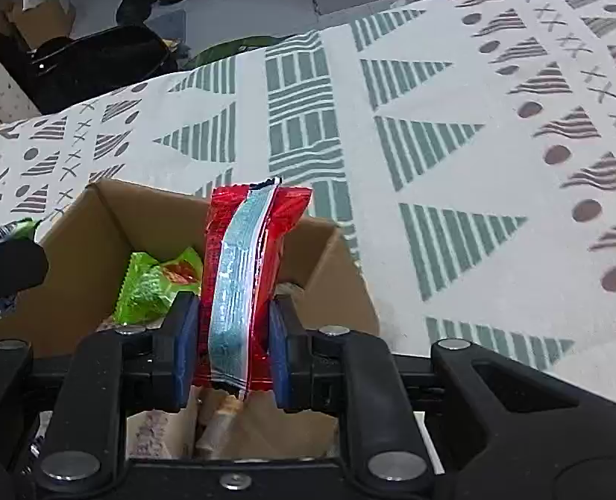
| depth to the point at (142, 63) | 40.7 inches |
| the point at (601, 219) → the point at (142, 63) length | 37.9 inches |
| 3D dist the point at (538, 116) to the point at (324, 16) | 47.2 inches |
